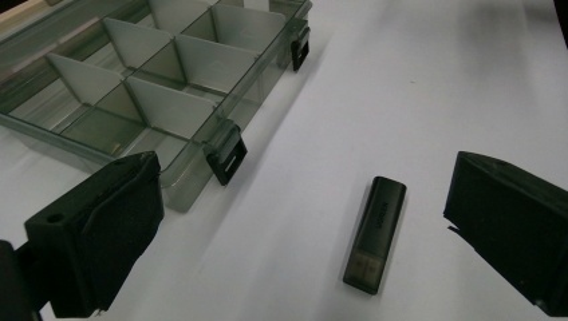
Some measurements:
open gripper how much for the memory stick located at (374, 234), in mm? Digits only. 17
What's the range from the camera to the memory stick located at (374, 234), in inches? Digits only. 5.7
